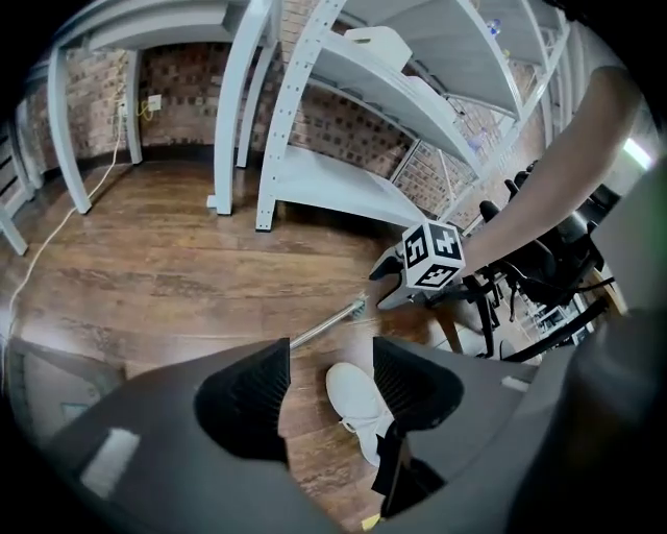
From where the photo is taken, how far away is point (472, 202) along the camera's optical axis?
5.539 ft

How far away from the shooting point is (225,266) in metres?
0.393

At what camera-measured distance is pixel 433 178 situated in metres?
1.225

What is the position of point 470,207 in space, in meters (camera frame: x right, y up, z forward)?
(1.985, 0.830, 1.752)

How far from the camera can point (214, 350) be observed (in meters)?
0.263

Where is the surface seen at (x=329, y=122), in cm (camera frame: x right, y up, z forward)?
(-1.5, 84.0, 73.9)

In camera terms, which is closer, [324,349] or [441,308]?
[324,349]

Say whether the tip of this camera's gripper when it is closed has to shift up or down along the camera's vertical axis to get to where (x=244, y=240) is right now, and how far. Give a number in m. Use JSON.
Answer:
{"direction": "up", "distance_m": 0.133}

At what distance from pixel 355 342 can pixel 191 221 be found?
26.27 inches

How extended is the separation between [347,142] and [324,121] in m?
0.201

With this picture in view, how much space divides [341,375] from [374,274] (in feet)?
0.802

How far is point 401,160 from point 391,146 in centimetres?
16.1

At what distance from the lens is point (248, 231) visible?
19.87 inches

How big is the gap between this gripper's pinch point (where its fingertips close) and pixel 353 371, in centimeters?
29.9

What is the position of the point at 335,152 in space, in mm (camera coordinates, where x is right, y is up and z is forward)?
(17, 735, 903)

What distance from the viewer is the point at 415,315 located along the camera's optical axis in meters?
0.578

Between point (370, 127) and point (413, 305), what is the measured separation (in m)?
1.068

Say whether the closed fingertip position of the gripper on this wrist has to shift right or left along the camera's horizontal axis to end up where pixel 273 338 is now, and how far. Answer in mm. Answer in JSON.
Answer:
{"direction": "left", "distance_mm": 146}

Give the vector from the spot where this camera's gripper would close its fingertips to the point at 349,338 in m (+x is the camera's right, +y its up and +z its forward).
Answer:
(0.040, -0.154, 0.306)

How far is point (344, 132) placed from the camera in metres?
0.809

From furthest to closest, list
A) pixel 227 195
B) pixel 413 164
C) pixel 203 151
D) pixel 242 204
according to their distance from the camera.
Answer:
pixel 413 164, pixel 203 151, pixel 242 204, pixel 227 195

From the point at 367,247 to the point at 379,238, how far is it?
0.161m

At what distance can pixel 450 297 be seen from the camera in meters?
0.610

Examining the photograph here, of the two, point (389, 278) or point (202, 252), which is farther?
point (389, 278)

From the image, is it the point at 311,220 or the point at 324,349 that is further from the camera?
the point at 311,220

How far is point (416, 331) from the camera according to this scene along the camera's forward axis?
529 mm

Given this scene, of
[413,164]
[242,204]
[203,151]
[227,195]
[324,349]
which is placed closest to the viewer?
[324,349]
